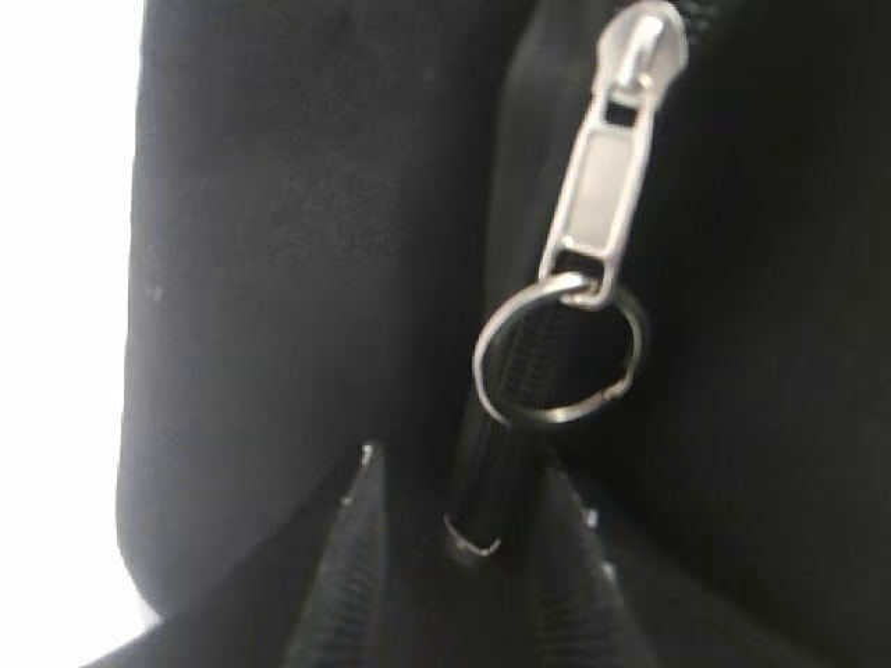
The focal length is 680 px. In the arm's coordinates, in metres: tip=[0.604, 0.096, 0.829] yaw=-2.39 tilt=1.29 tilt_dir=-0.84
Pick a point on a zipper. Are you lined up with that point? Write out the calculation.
Zipper: at (613, 183)
Spot straight below the gripper: (458, 491)
Error right in the picture ≈ 0.014 m
Error up in the picture ≈ 0.000 m
Picture right, in the arm's axes = (cos(yaw), sin(yaw)) = (cos(-2.39), sin(-2.39)) = (-0.731, -0.683)
Picture up, in the arm's axes = (-sin(yaw), cos(yaw)) = (0.683, -0.731)
Move = error right * picture right + error up * picture up = 0.014 * (-0.731, -0.683) + 0.000 * (0.683, -0.731) = (-0.010, -0.010) m
New position = tip + move = (0.604, 0.096) + (-0.010, -0.010) = (0.594, 0.086) m
Length of the move = sqrt((-0.010)^2 + (-0.010)^2) = 0.014 m
Lined up (within 0.02 m)? 0.014 < 0.02, so yes
